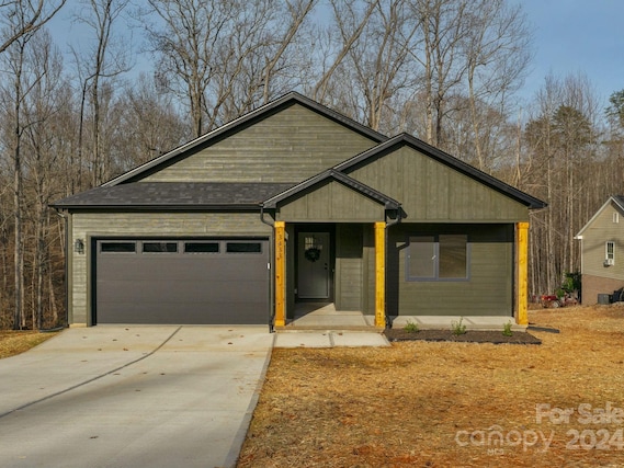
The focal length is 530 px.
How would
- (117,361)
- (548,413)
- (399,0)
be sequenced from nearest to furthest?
(548,413)
(117,361)
(399,0)

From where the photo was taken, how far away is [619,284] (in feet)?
93.5

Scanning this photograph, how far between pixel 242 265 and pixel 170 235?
1991 millimetres

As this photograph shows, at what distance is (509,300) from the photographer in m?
14.0

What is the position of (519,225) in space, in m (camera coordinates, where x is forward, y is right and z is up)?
(13.13, 5.05, 0.21)

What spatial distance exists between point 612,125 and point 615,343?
33168 mm

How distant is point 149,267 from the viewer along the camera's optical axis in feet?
44.2

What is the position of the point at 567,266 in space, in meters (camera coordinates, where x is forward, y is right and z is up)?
(38.71, 18.30, -2.36)

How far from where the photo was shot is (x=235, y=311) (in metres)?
13.4

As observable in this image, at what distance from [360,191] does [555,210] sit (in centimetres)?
3004

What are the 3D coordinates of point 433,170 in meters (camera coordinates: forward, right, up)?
(13.18, 2.99, 1.56)

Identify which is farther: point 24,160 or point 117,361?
point 24,160

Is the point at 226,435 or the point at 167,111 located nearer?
the point at 226,435

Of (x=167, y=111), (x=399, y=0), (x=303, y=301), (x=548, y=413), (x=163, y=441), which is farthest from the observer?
(x=167, y=111)

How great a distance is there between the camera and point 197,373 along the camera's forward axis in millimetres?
9015

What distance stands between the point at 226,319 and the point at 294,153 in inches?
202

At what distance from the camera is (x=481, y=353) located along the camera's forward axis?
10.8 metres

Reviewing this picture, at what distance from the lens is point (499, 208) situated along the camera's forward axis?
13.1 m

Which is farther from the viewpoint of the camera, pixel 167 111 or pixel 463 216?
pixel 167 111

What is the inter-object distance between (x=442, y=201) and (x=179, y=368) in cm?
743

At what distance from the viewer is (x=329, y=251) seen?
1560 cm

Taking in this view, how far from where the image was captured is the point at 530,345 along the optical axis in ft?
38.1

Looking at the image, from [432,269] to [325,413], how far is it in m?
7.95
